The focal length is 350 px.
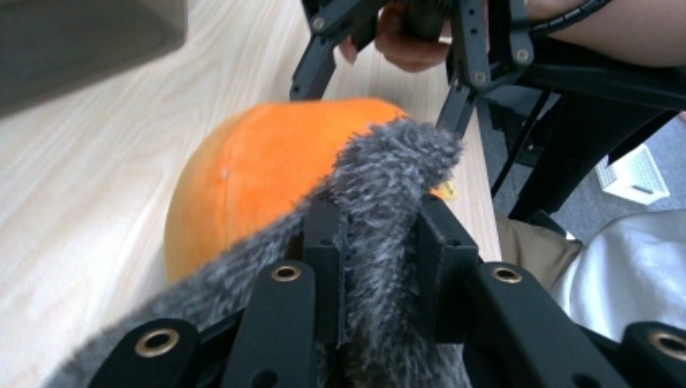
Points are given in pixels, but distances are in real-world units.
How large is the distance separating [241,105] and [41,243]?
152mm

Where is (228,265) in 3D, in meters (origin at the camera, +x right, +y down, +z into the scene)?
(-0.030, 0.019, 0.091)

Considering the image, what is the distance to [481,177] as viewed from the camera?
0.929ft

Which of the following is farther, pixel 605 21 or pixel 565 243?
pixel 565 243

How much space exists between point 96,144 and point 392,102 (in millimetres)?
226

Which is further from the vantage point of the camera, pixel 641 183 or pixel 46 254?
pixel 641 183

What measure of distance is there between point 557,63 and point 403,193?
0.991 ft

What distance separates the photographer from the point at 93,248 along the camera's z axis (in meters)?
0.186

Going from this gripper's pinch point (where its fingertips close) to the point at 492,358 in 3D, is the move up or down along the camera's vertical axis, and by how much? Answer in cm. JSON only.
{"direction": "down", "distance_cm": 2.3}

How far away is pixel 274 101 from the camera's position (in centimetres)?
28.1

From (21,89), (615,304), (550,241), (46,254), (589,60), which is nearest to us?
(46,254)

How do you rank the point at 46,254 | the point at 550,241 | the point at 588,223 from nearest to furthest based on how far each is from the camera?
the point at 46,254 < the point at 550,241 < the point at 588,223

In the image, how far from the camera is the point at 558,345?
0.051 m

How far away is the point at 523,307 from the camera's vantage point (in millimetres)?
60

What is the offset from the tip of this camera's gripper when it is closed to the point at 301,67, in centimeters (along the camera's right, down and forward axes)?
(-2.9, -6.8, 5.4)

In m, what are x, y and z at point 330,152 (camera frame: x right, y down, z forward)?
(-0.004, -0.013, 0.113)

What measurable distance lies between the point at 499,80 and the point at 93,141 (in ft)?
0.798

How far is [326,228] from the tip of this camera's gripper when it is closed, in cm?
3.4

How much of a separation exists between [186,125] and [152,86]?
0.158ft

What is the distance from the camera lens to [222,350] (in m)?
0.065

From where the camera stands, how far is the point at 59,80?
0.245 metres

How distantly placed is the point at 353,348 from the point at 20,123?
262mm

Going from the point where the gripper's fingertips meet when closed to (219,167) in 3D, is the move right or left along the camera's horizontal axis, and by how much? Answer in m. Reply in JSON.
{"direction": "left", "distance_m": 0.049}

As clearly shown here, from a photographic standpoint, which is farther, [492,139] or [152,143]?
[492,139]

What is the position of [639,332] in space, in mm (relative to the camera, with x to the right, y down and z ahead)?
(48, 22, 56)

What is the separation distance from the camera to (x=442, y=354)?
0.270 feet

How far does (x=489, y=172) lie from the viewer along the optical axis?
1263 millimetres
